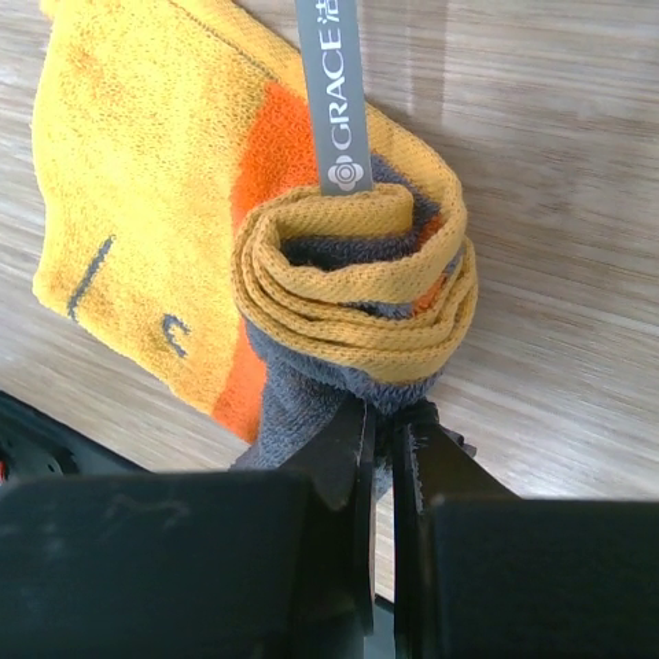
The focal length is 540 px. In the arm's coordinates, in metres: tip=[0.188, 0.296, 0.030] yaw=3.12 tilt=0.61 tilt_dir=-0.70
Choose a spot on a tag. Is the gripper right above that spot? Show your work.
Tag: at (327, 21)
Where the gripper would land: (417, 362)
Offset right in the image: about -0.007 m
Offset up in the image: about 0.090 m
Image right, in the arm's axes = (cos(yaw), sin(yaw)) = (cos(3.12), sin(3.12)) = (-1.000, 0.022)
Image up, in the arm's axes = (-sin(yaw), cos(yaw)) = (-0.022, -1.000)
Move = offset right * image right + offset up * image up = -0.007 * (-1.000, 0.022) + 0.090 * (-0.022, -1.000) = (0.005, -0.090) m
New position = tip + move = (0.188, 0.296) + (0.005, -0.090) = (0.193, 0.206) m
Length of the move = sqrt(0.005^2 + (-0.090)^2) = 0.090 m
Lined up (within 0.02 m)? 0.090 >= 0.02, so no
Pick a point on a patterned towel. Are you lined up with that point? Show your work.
Patterned towel: at (173, 137)
Where the gripper would land: (417, 362)
Offset right in the image: about -0.071 m
Offset up in the image: about 0.061 m
Image right, in the arm's axes = (cos(yaw), sin(yaw)) = (cos(3.12), sin(3.12)) = (-1.000, 0.022)
Image up, in the arm's axes = (-sin(yaw), cos(yaw)) = (-0.022, -1.000)
Move = offset right * image right + offset up * image up = -0.071 * (-1.000, 0.022) + 0.061 * (-0.022, -1.000) = (0.070, -0.063) m
New position = tip + move = (0.188, 0.296) + (0.070, -0.063) = (0.258, 0.233) m
Length of the move = sqrt(0.070^2 + (-0.063)^2) = 0.094 m
Lined up (within 0.02 m)? 0.094 >= 0.02, so no
